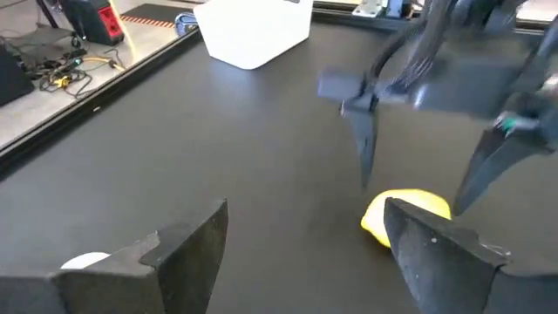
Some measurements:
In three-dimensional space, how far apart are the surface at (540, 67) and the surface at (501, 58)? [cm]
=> 1.6
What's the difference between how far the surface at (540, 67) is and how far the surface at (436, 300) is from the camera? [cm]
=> 4.9
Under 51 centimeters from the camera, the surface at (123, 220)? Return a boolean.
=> True
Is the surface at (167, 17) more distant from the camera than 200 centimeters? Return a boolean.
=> True
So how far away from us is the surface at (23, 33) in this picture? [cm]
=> 249.9
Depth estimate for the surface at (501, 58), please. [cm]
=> 12.8
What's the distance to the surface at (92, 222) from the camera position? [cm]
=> 29.2
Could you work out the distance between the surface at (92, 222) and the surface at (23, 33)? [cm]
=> 327.8
